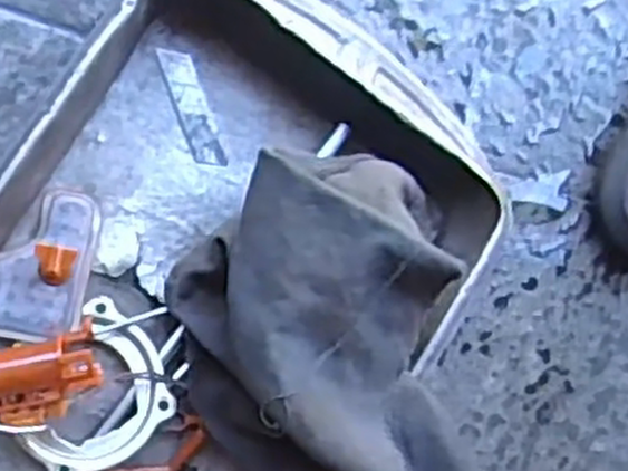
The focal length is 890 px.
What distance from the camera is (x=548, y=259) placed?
573 mm

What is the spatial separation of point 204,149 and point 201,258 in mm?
76

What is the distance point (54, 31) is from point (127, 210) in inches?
4.18

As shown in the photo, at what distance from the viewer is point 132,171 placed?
0.496 m

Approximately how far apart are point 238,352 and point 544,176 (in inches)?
9.53

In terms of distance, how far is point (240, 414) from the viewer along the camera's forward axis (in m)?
0.476

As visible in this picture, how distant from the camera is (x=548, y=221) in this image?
1.886ft

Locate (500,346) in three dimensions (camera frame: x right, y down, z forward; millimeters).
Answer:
(108, 69, 558)

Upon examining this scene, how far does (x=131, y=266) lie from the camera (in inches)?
19.09

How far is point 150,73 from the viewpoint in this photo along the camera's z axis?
500 mm

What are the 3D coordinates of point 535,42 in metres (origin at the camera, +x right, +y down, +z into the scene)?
(0.127, -0.113, 0.578)

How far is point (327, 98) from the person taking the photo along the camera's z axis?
0.529 meters

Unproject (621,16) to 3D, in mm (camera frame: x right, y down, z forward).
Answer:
(180, -130, 595)

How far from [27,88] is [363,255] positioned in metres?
0.208

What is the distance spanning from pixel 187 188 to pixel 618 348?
284 millimetres

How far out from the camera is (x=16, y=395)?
0.432 meters

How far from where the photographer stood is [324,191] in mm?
434
